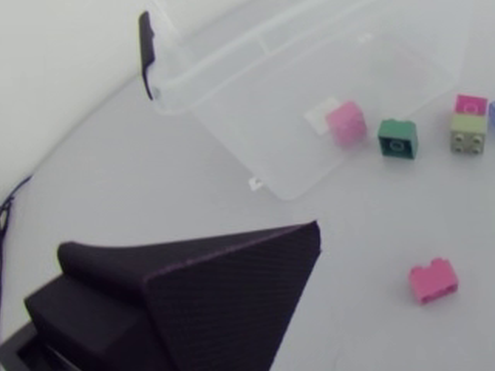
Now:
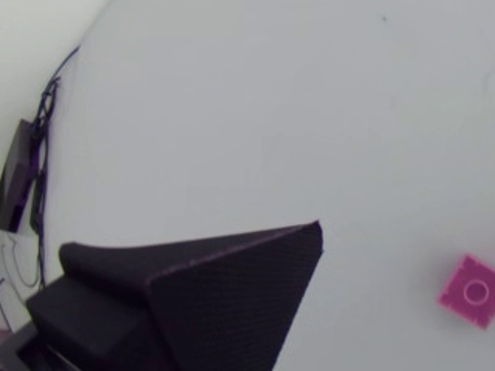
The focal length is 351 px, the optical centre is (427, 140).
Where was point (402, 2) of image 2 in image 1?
hidden
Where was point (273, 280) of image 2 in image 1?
on the gripper
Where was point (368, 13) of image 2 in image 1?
hidden
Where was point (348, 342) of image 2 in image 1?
out of view
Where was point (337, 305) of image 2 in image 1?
out of view
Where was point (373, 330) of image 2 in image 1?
out of view
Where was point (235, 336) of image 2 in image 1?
on the gripper
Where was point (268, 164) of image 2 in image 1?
out of view
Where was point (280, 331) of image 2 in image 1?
on the gripper
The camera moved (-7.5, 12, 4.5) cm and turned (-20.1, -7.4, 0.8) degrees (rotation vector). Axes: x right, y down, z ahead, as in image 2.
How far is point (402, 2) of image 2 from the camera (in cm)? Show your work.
Match in image 1: hidden, so can't triangulate
Estimated depth: about 25.5 cm
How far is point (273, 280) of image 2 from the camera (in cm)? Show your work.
Match in image 1: it moves with the camera, so can't triangulate
Estimated depth: about 7.4 cm
